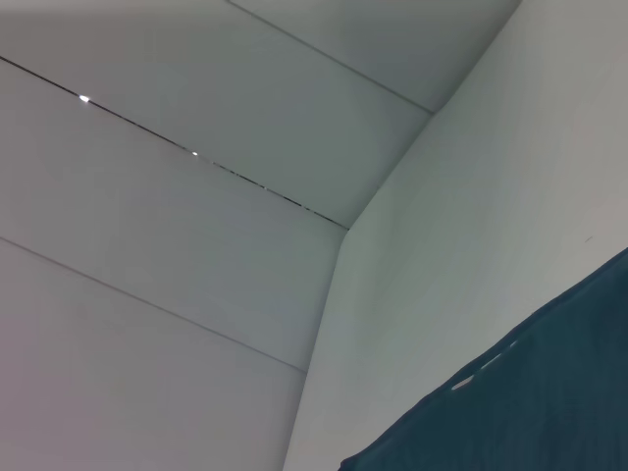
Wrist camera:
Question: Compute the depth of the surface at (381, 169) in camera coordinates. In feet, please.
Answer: around 4.0 feet

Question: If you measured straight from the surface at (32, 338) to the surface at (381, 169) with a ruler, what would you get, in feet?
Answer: around 2.3 feet

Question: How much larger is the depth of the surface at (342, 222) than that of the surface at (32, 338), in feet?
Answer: around 1.2 feet

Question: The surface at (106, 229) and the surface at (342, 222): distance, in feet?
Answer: around 1.7 feet

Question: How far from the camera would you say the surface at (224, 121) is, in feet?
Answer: around 4.0 feet

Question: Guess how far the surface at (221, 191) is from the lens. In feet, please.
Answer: around 4.3 feet

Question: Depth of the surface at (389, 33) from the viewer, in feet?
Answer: around 3.3 feet

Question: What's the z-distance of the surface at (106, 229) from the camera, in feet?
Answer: around 3.8 feet

